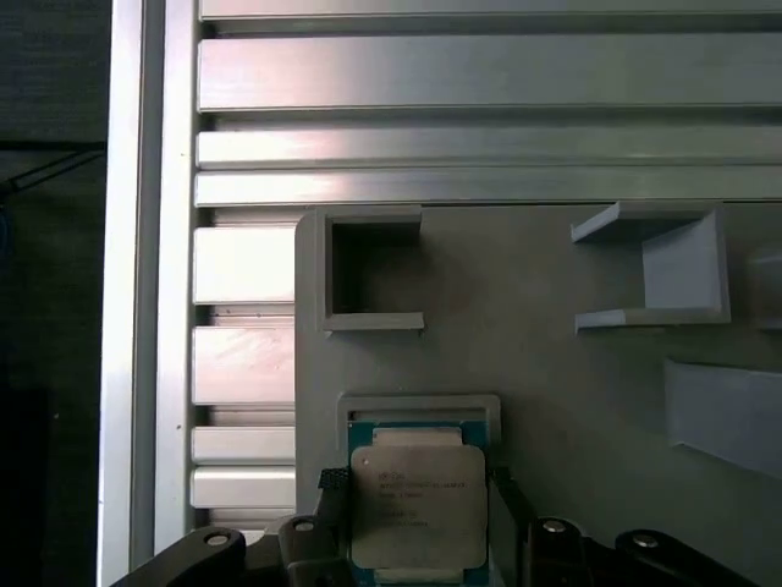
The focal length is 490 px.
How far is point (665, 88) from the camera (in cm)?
19.8
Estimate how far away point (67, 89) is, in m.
1.09
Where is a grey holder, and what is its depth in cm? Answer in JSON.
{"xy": [679, 237], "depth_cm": 16.3}
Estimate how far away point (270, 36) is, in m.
0.21
